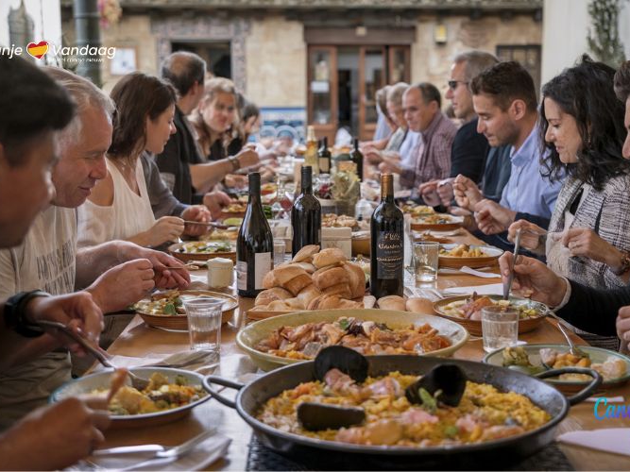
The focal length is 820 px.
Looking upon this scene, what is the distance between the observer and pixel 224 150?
736cm

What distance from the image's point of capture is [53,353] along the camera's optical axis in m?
2.28

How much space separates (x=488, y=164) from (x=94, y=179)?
12.0 ft

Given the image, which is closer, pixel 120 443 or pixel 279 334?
pixel 120 443

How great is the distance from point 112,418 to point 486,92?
3.66m

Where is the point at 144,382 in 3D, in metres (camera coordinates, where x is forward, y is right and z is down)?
(1.59, -0.33, 0.28)

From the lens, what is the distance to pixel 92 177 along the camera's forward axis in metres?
2.40

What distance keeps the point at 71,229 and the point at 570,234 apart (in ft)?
5.13

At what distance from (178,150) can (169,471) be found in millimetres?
4104

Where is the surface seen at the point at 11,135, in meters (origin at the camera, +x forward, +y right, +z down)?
(1.16, -0.43, -0.14)

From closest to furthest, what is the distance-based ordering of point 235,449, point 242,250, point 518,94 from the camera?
point 235,449
point 242,250
point 518,94

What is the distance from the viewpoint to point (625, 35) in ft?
28.6

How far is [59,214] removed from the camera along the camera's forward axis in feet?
7.97

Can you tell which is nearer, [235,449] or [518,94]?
[235,449]

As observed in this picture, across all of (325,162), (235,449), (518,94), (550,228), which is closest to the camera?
(235,449)

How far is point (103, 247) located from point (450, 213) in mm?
2588

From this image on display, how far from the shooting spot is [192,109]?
5.78 metres

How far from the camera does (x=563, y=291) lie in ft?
7.61

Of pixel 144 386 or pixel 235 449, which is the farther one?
pixel 144 386

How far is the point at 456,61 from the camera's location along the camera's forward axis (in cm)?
628

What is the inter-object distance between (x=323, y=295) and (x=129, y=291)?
0.52 m

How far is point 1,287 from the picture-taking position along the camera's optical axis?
80.8 inches

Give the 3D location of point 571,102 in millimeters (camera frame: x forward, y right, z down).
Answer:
(3120, 978, -509)
